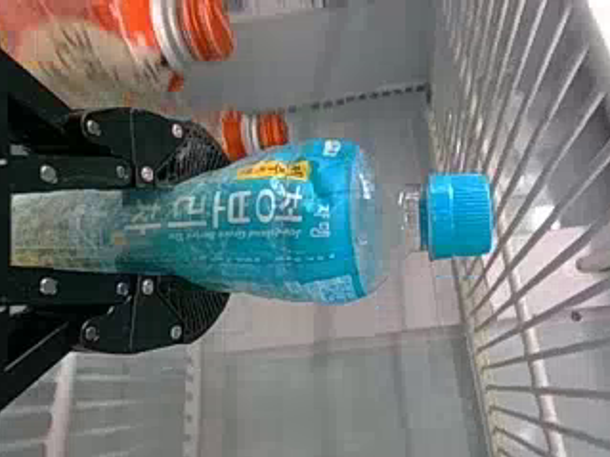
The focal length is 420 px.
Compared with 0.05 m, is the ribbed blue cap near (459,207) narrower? yep
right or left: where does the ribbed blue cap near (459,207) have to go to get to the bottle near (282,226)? left
